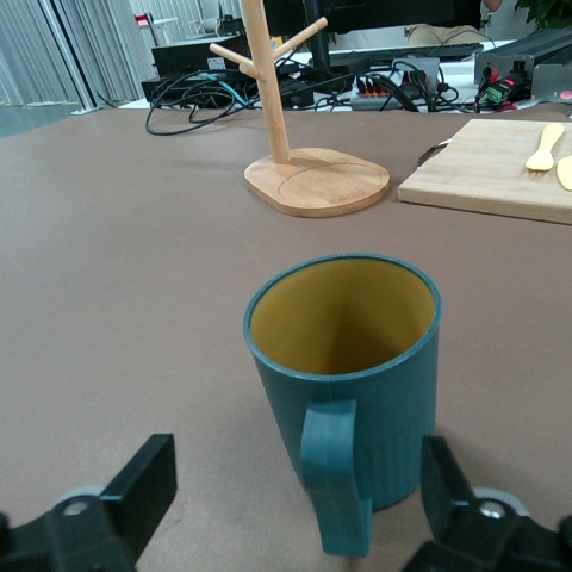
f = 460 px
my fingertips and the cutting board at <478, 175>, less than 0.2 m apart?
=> no
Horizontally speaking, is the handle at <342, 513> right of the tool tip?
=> yes
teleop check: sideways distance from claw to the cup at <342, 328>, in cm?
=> right 1.9 cm
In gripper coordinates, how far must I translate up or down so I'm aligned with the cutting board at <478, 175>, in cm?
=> up 15.4 cm
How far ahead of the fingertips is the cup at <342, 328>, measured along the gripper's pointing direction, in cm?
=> 9.1 cm
